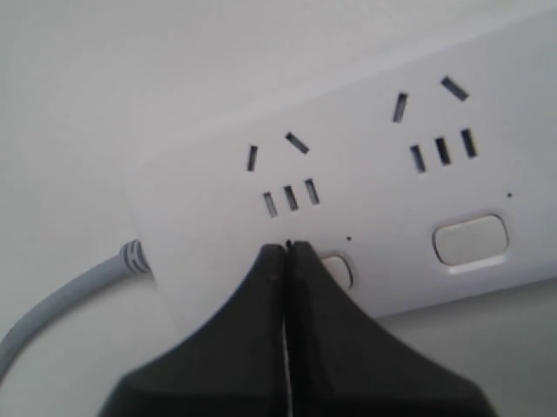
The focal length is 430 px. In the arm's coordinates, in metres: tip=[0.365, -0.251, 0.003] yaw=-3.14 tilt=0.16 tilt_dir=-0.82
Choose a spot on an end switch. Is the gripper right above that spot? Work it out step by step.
End switch: at (339, 270)
Where the gripper would land: (292, 253)
Offset right in the image ≈ 0.016 m
Offset up in the image ≈ 0.005 m, after correcting for the viewing angle (in raw pixels, the point is below the landing spot)
Image right, in the arm's axes = (cos(yaw), sin(yaw)) = (cos(-3.14), sin(-3.14)) = (-1.000, -0.002)
Image up, in the arm's axes = (-sin(yaw), cos(yaw)) = (0.002, -1.000)
Move = offset right × image right + offset up × image up = 0.016 × (-1.000, -0.002) + 0.005 × (0.002, -1.000) = (-0.016, -0.005) m
New position = tip + move = (0.365, -0.251) + (-0.016, -0.005) = (0.349, -0.256) m
Length of the move = √((-0.016)² + (-0.005)²) = 0.017 m
Lined up (within 0.02 m)? 0.017 < 0.02, so yes
